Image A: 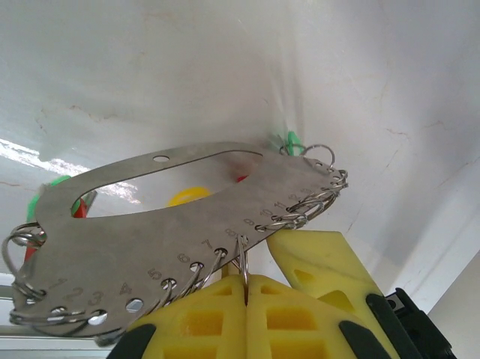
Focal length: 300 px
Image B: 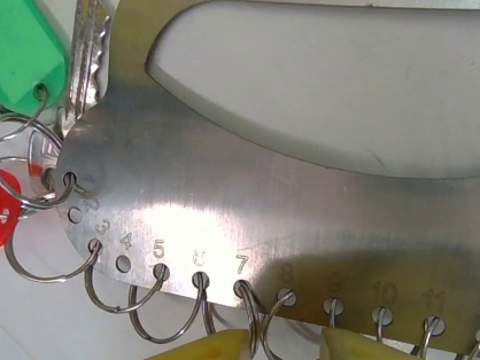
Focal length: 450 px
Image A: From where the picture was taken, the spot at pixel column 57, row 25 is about 5.2 inches away.
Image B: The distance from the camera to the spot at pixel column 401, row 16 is 3.4 inches.
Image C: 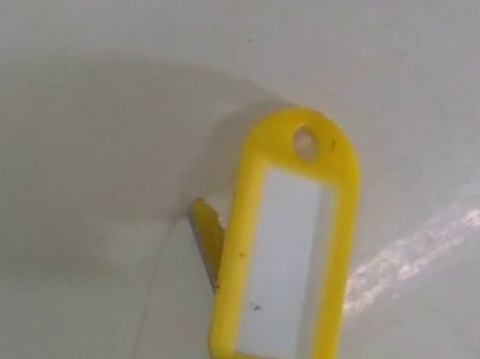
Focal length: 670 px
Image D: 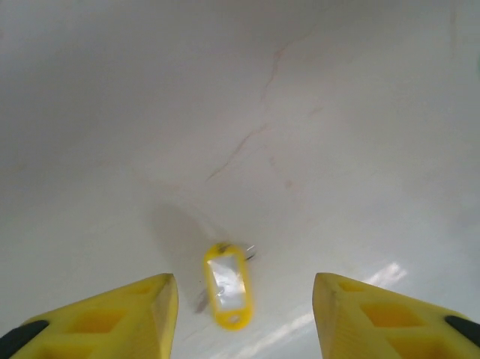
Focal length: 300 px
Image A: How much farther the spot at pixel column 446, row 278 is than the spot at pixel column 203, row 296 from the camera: 18.8 inches.
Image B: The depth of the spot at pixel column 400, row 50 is 3.4 inches.
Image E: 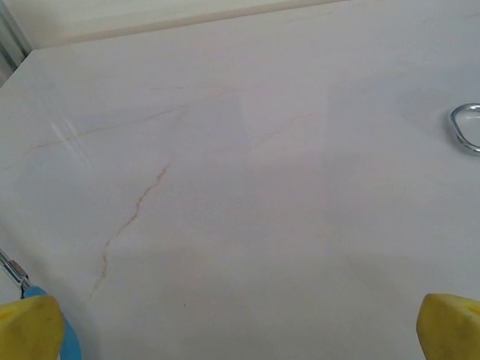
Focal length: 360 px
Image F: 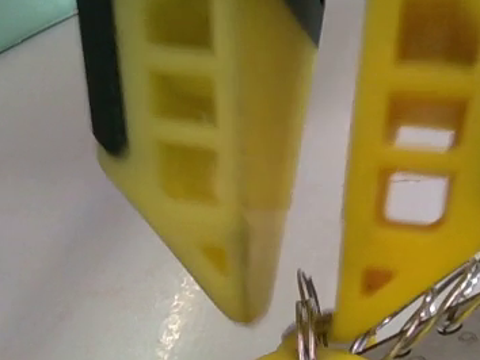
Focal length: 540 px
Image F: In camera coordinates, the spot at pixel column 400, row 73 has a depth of 2.7 inches.
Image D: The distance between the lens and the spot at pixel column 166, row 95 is 6.6 inches.
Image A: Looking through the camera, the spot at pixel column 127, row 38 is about 5.8 inches away.
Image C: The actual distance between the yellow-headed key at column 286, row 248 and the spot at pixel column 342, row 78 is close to 1.2 inches.
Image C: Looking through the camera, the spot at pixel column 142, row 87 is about 4.4 inches away.
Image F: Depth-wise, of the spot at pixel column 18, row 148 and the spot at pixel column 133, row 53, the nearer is the spot at pixel column 133, row 53.
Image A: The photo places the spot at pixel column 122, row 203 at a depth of 7.2 inches.
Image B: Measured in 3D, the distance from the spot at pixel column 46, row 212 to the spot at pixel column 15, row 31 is 1.8 inches.
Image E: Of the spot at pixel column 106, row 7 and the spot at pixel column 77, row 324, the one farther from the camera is the spot at pixel column 106, row 7.
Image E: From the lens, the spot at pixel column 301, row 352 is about 5.8 inches away.
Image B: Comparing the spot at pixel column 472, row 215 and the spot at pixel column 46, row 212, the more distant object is the spot at pixel column 46, row 212.
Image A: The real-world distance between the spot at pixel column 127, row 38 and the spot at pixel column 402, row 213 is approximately 13.9 inches.
